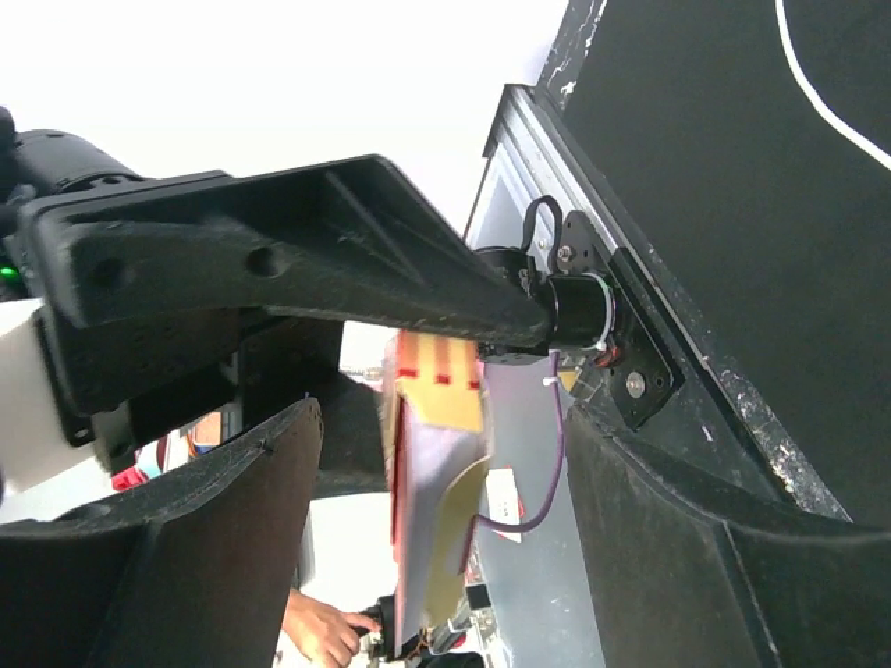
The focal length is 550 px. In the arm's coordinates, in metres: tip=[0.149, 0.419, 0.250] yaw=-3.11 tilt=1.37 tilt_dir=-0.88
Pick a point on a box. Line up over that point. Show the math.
Box: at (432, 486)
Spot straight below the gripper: (440, 412)
Offset right in the image ~ 0.017 m
Offset up in the image ~ -0.016 m
Image right, in the arm's axes = (cos(yaw), sin(yaw)) = (cos(-3.11), sin(-3.11)) = (-1.000, -0.032)
Image up, in the arm's axes = (-sin(yaw), cos(yaw)) = (0.032, -1.000)
Move = offset right * image right + offset up * image up = 0.017 * (-1.000, -0.032) + (-0.016) * (0.032, -1.000) = (-0.018, 0.015) m
New position = tip + move = (0.149, 0.419) + (-0.018, 0.015) = (0.131, 0.434) m
Length of the move = sqrt((-0.018)**2 + 0.015**2) = 0.023 m
Lined up to begin with (within 0.02 m)? 0.023 >= 0.02, so no
